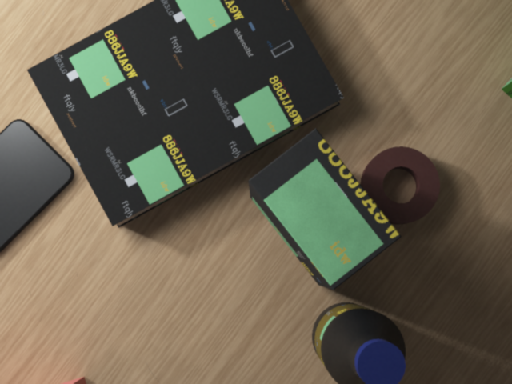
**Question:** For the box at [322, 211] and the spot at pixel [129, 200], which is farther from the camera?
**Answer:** spot at pixel [129, 200]

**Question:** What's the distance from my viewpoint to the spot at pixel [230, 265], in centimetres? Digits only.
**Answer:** 80.6

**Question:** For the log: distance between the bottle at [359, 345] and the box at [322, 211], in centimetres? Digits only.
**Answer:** 10.0

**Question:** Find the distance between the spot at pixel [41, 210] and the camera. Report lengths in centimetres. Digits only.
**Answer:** 80.5

